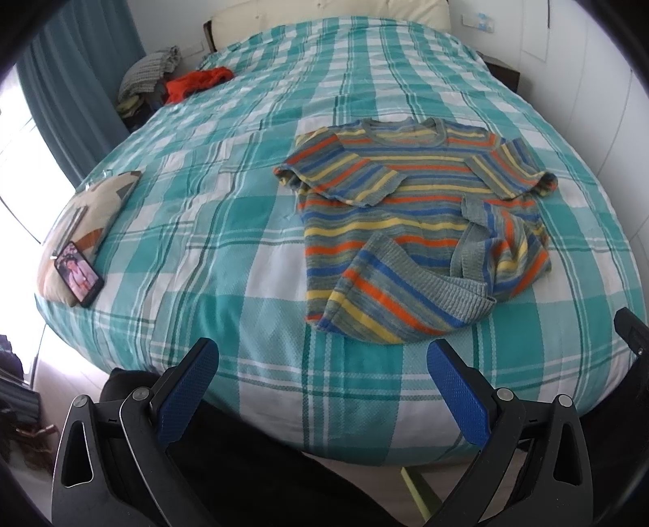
Operator: Camera-to-surface at (194, 76) range?
[a] 0.94 meters
[b] 1.47 meters
Robot: [a]
Operator: Work out how far the surface at (352, 341) is from the camera's viewpoint.
[a] 0.11 meters
[b] 0.23 meters
[c] 0.05 meters
[d] 0.02 meters
Robot: [b]
Operator: What distance separates the surface at (224, 303) from the camera?
[a] 0.28 meters
[b] 0.16 meters
Robot: [a]
Operator: Which object has the greater depth, the surface at (239, 355) or the surface at (385, 99)?
[a] the surface at (385, 99)
[b] the surface at (239, 355)
Robot: [a]
Operator: Could you estimate how far the surface at (263, 260) is from the camera?
[a] 0.57 meters
[b] 0.30 meters
Robot: [b]
Operator: How much is the distance from the surface at (263, 260) to the surface at (194, 76)?
[a] 1.39 meters
[b] 0.38 meters
[c] 0.59 meters
[d] 0.90 meters
Robot: [a]
Operator: Estimate the distance from the camera to the surface at (460, 330).
[a] 0.11 meters
[b] 0.22 meters
Robot: [b]
